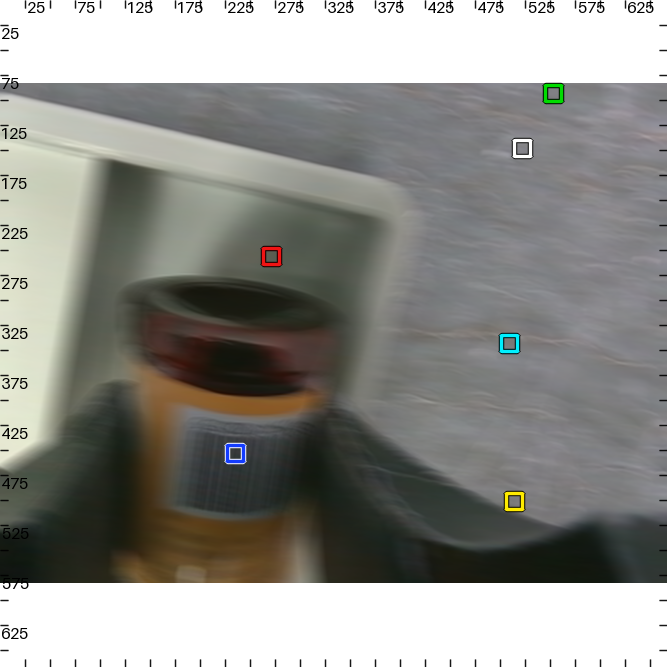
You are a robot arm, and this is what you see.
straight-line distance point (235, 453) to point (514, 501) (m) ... 0.13
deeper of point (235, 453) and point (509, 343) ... point (509, 343)
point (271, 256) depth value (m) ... 0.17
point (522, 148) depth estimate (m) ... 0.19
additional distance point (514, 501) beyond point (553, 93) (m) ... 0.03
